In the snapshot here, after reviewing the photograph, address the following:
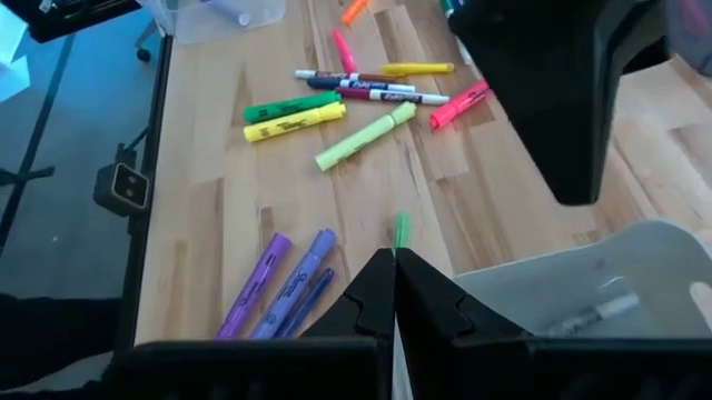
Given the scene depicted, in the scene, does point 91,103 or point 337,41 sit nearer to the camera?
point 337,41

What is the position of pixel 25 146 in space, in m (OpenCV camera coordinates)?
(-1.901, -0.307, 1.997)

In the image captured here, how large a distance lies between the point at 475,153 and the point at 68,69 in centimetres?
287.3

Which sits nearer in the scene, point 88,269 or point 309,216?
point 309,216

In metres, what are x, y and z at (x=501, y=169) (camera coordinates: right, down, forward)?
(0.133, -0.030, 0.347)

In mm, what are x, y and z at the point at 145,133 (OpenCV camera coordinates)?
(-296, -91, 483)

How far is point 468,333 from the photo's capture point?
0.058m

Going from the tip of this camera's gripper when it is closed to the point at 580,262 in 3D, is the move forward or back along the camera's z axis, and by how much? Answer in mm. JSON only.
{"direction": "forward", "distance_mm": 134}

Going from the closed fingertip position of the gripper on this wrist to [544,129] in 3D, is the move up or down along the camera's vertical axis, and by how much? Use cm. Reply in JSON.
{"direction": "up", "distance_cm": 4.4}

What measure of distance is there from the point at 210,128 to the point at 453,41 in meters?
0.323

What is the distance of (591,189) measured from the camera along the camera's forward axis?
125 millimetres

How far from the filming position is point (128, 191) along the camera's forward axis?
396 mm

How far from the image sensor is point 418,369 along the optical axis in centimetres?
7.6

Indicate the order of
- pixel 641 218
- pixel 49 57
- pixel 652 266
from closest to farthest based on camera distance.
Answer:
pixel 652 266
pixel 641 218
pixel 49 57

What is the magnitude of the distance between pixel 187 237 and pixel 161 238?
0.033 metres

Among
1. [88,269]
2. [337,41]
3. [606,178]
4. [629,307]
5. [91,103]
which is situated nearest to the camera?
[629,307]

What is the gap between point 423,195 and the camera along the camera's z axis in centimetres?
35.3

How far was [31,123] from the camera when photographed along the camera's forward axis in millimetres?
2083

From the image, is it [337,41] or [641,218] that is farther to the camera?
[337,41]

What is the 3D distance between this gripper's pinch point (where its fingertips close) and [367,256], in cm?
23.0

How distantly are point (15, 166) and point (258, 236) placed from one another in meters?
2.378

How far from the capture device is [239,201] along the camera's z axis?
0.398 metres

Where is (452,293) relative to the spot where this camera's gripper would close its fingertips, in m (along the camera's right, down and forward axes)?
(0.008, 0.001, -0.035)

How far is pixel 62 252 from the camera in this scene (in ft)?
5.117

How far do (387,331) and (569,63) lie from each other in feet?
0.365

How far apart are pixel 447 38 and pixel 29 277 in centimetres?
197.2

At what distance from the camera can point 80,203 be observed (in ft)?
5.495
